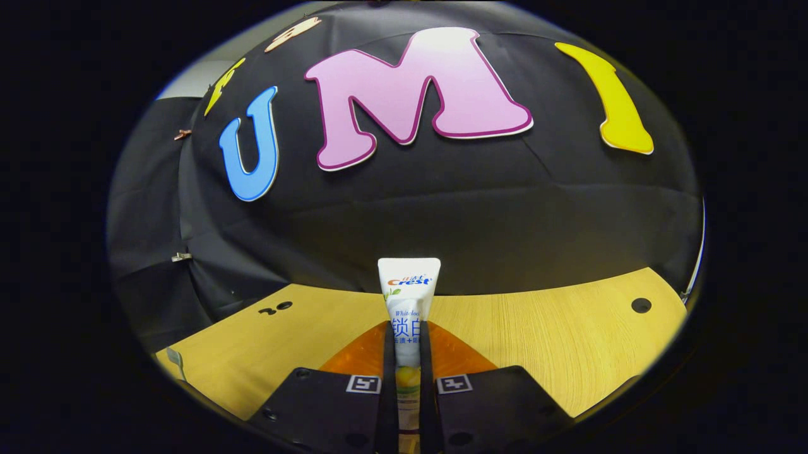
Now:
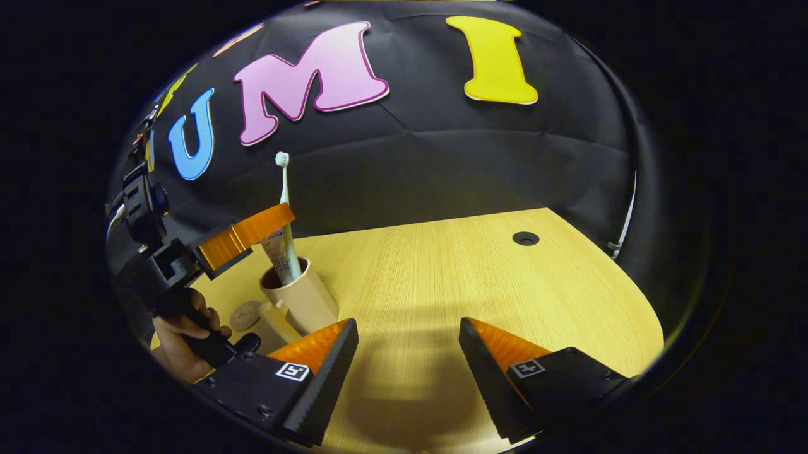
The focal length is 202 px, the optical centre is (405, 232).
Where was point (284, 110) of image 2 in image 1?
[386, 126]
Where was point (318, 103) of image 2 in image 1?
[439, 124]
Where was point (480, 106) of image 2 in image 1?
[614, 154]
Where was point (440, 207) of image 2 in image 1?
[568, 274]
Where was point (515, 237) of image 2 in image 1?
[633, 305]
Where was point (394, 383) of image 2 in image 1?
out of view
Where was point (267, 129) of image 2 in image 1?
[361, 151]
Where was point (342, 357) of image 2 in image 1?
on the gripper
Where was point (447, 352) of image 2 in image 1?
out of view
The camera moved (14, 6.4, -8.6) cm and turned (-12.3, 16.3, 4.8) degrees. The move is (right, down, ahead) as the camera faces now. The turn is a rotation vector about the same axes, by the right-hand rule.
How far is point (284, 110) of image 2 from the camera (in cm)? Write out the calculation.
Same point in image 1: (386, 126)
Lens distortion: too large to triangulate
Estimated depth ≈ 29.4 cm
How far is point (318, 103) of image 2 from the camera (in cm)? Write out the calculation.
Same point in image 1: (439, 124)
Lens distortion: too large to triangulate
Estimated depth ≈ 30.0 cm
